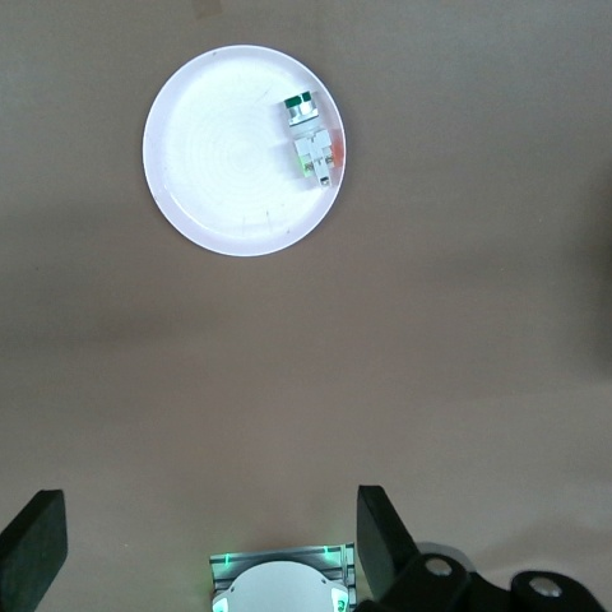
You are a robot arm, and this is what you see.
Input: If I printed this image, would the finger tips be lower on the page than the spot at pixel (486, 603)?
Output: No.
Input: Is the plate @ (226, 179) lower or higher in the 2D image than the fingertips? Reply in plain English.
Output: In the 2D image, the plate @ (226, 179) appears higher than the fingertips.
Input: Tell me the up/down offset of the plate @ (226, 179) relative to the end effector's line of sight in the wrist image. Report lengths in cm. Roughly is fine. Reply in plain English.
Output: 16 cm up.
